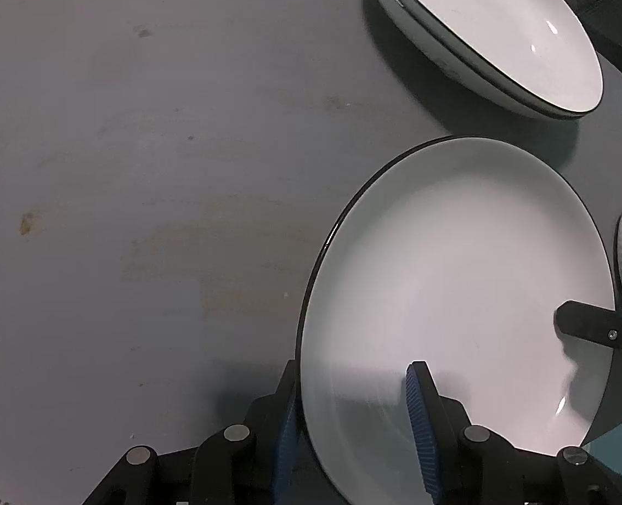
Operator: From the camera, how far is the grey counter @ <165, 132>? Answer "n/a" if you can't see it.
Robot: Somewhere near 11.5 cm.
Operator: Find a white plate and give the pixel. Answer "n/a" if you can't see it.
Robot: <459, 291>
